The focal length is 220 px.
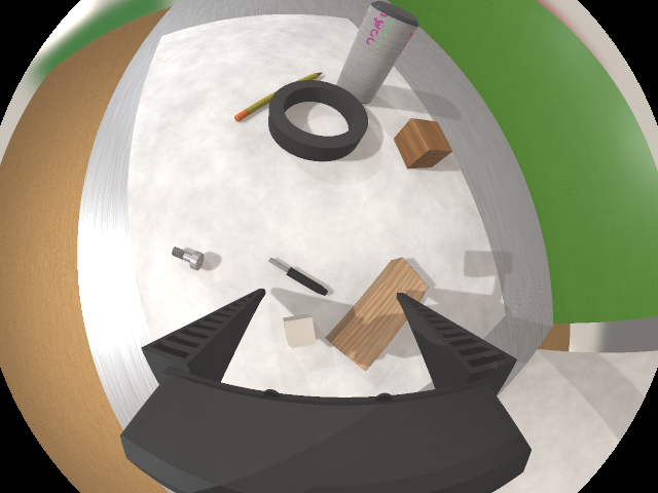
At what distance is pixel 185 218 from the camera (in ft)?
0.536

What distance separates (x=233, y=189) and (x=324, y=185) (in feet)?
0.278

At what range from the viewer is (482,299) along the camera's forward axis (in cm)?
23.1

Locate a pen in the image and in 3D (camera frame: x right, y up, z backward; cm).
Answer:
[266,100], at (-6.9, 16.3, -19.8)

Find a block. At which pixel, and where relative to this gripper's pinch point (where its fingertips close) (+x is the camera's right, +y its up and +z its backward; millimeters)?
[376, 314], offset (37, -19, -6)

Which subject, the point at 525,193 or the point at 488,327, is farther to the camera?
the point at 525,193

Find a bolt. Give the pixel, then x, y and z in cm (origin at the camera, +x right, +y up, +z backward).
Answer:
[193, 259], at (-10.5, -1.0, -14.7)

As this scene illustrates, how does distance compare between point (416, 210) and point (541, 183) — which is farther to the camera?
point (541, 183)

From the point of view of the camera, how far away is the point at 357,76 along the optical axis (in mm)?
192

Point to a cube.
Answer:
[299, 331]

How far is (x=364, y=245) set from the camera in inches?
7.90

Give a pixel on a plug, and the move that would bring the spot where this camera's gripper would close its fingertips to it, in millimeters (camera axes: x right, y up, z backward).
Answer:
(300, 277), offset (-24, 11, -12)

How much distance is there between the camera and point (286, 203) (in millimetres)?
189

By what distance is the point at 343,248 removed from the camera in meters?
0.195

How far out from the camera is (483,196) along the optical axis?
0.269m

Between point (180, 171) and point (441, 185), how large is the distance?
29.7 centimetres

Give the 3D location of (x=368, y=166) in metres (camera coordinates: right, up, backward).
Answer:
(0.042, 0.085, -0.220)

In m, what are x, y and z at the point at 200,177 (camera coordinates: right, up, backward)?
(-0.120, 0.065, -0.173)

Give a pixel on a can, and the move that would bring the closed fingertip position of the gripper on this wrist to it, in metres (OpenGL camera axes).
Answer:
(376, 49), offset (0.046, 0.234, 0.010)

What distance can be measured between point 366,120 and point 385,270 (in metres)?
0.157

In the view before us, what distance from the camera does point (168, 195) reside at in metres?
0.162

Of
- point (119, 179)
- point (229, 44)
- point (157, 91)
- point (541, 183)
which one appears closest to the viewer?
point (119, 179)

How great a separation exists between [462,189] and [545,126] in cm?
35.9
